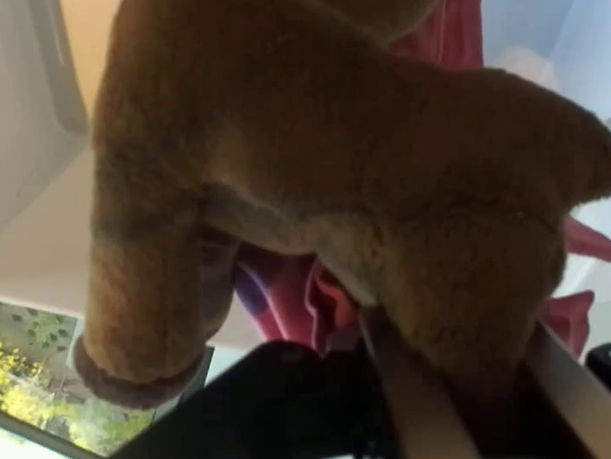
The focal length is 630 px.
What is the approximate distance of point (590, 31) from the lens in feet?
1.155

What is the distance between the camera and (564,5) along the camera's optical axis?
379mm

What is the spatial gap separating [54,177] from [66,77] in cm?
7.7

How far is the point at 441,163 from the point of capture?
106mm

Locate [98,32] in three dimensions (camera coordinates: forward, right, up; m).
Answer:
(0.445, -0.145, 0.139)

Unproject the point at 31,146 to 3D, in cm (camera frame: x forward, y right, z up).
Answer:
(46.8, -20.3, 6.1)

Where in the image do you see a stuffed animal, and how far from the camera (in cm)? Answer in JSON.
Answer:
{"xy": [299, 118], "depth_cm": 10.9}

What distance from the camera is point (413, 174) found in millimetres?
107

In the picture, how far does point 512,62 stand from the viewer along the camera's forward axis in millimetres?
412

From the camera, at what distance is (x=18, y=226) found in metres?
0.458

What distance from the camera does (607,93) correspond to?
0.315 metres

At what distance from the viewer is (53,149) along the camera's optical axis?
1.613ft
